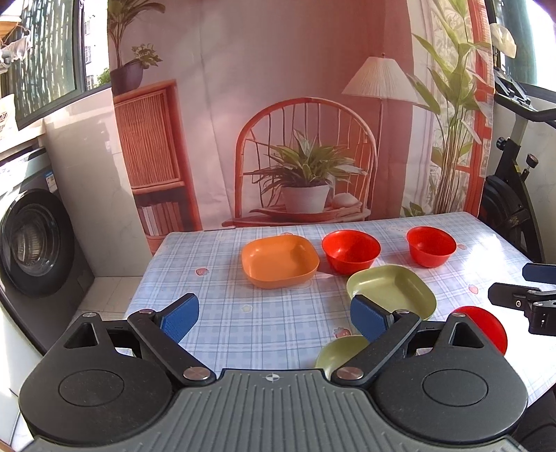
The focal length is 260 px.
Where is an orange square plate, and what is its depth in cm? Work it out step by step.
Pixel: (279, 261)
Edges: (241, 268), (317, 254)
Apparent span = sqrt((317 - 241)^2 + (268 - 254)^2) = 77 px
Actual span: about 15.1 cm
Distance = focal length * actual span / apparent span = 260 * 15.1 / 77 = 51.0 cm
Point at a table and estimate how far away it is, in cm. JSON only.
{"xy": [222, 313], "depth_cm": 42.7}
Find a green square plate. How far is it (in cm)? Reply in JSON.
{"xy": [390, 287], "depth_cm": 44.1}
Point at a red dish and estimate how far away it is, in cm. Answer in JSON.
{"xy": [487, 325], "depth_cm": 28.7}
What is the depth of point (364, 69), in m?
0.559
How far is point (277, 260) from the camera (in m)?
0.542
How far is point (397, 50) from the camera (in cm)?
52.2
